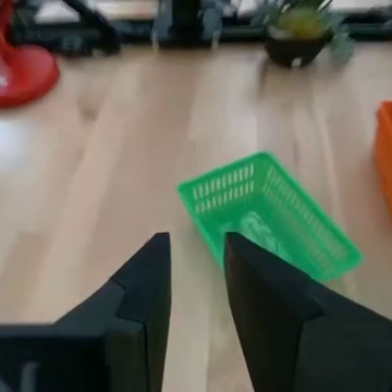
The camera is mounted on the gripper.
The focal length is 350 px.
From the spot at pixel (180, 19) to the loose green basket located at (270, 218) it is 413 mm.
From the lens, the spot at pixel (180, 19) is about 616 mm away.
Between the spot at pixel (182, 151) and the loose green basket located at (270, 218), the nearer to the camera turns out to be the loose green basket located at (270, 218).
The estimated depth of the spot at pixel (332, 233) from the camera is 327 mm.
The camera is separated from the spot at pixel (201, 262) by 374 mm.
